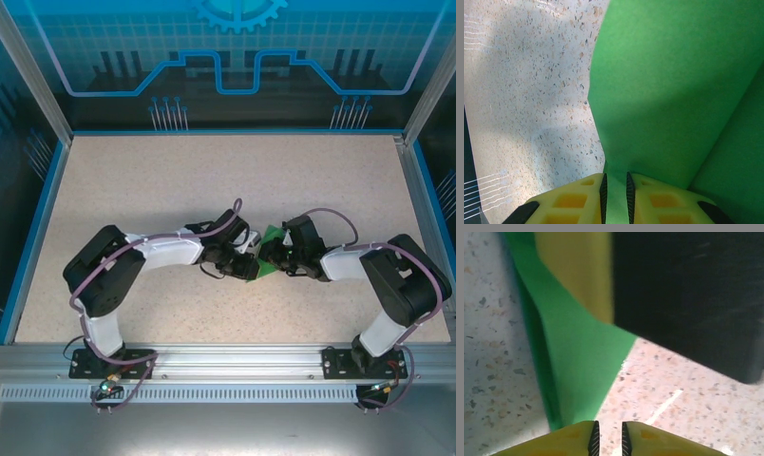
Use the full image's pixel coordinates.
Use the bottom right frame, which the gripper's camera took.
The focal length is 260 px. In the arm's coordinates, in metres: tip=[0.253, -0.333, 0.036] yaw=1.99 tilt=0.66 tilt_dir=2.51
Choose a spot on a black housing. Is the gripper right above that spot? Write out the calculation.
Black housing: pixel (707, 273)
Spot straight below the gripper: (582, 411)
Error right in the picture ≈ -0.007 m (measured parallel to the ground, though from here the point appears right of the landing spot)
Error up in the picture ≈ 0.053 m
Picture right, in the arm's axes = (cos(yaw), sin(yaw)) = (cos(1.99), sin(1.99)) = (-0.407, 0.913)
Picture up, in the arm's axes = (-sin(yaw), cos(yaw)) = (-0.913, -0.407)
Move = error right * picture right + error up * picture up = -0.007 * (-0.407, 0.913) + 0.053 * (-0.913, -0.407) = (-0.046, -0.028) m
Goal = tip + move = (0.253, -0.333) + (-0.046, -0.028) = (0.207, -0.361) m
Length of the move = sqrt((-0.046)^2 + (-0.028)^2) = 0.054 m
Lined up (within 0.02 m)? 0.054 >= 0.02, so no
